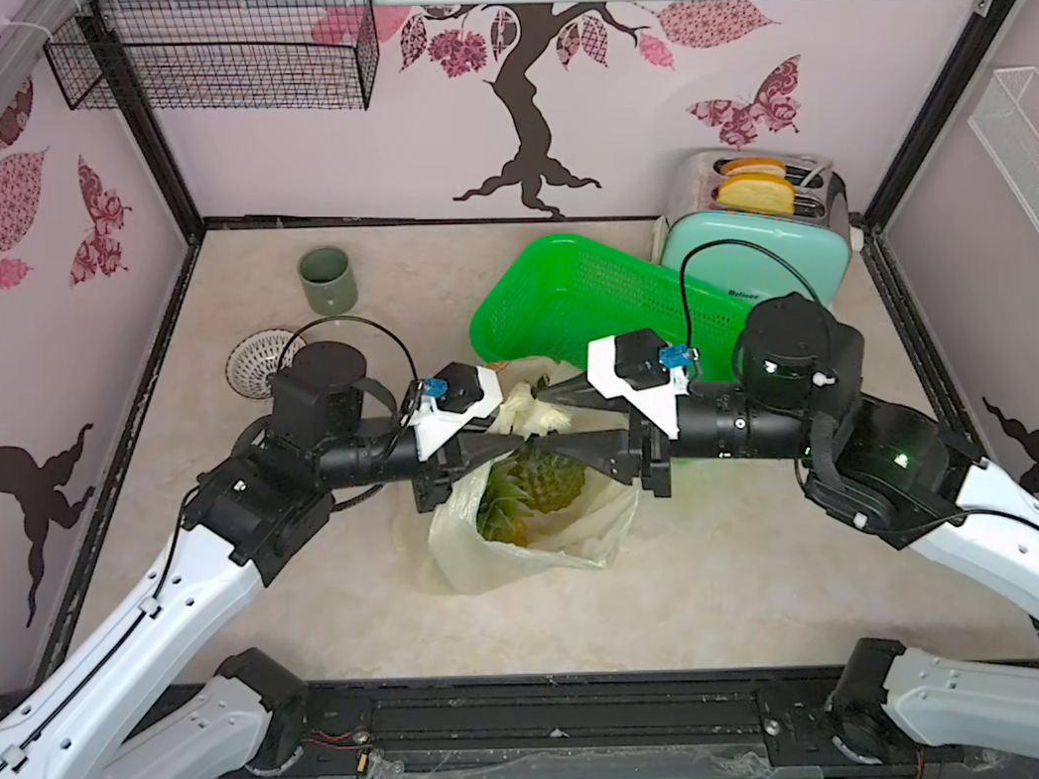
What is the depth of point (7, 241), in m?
0.823
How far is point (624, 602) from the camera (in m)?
0.844
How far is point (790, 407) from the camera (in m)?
0.474
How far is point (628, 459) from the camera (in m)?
0.504
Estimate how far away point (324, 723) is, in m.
0.750
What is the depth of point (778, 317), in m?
0.474
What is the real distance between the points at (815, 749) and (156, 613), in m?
0.665
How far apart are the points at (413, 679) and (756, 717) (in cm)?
37.0
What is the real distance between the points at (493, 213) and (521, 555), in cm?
70.3
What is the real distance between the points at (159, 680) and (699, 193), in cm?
86.1
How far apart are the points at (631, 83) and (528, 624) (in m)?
0.759
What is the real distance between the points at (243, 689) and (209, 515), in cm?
23.9
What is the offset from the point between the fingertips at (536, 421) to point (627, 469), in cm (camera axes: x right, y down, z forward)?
6.4, 2.7, -4.6
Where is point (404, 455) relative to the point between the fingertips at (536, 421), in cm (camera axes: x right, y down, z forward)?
-10.8, 3.4, 3.0
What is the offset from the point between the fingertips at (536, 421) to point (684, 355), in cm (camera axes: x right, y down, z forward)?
8.8, -6.2, -11.1
